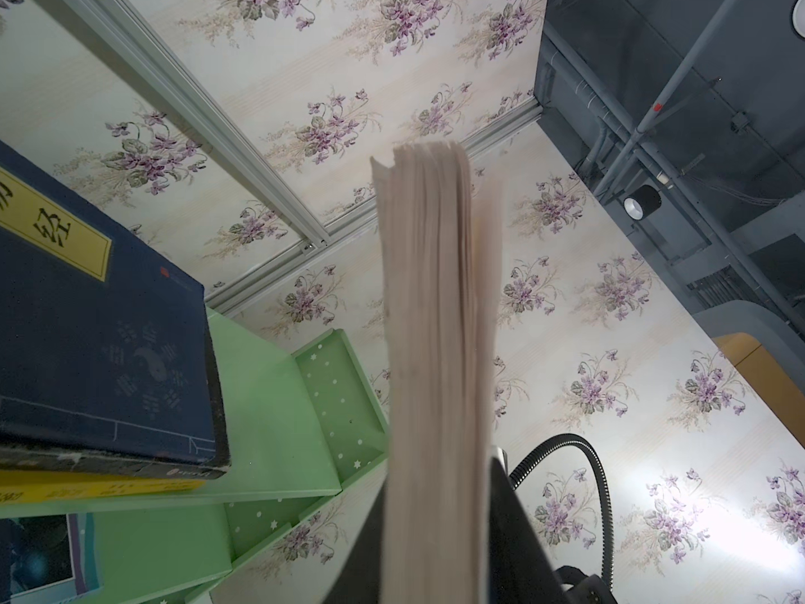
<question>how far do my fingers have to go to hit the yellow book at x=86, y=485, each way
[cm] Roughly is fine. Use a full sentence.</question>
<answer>Getting the fingertips onto the yellow book at x=86, y=485 requires moving 18 cm left, 9 cm down and 6 cm forward.</answer>
